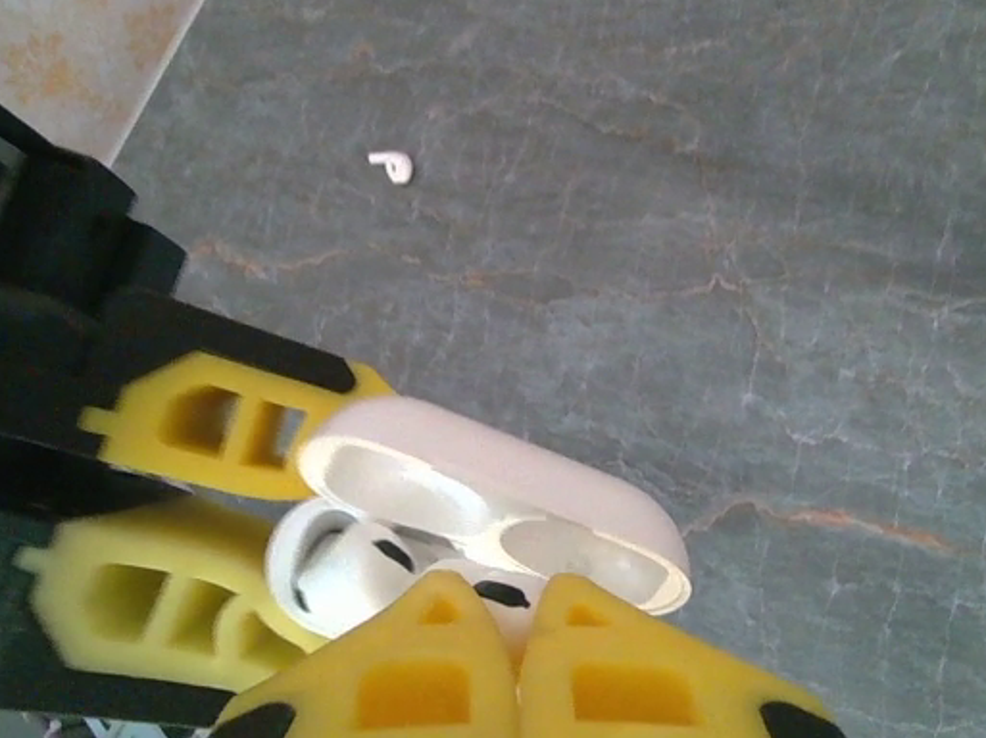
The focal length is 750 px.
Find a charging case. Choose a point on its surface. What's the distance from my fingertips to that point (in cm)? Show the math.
Where the fingertips would meet: at (525, 618), depth ≈ 9.3 cm
Charging case: at (462, 487), depth ≈ 10.6 cm
Forward = object depth - fingertip depth = 10.6 - 9.3 = 1.3 cm
Right of the fingertips ≈ -0.9 cm
Down from the fingertips ≈ -1.4 cm
Total distance = √(forward² + right² + down²) = √(1.3² + (-0.9)² + (-1.4)²) = 2.1 cm
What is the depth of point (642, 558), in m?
0.11
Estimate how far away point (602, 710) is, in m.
0.07
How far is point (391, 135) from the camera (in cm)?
43.3
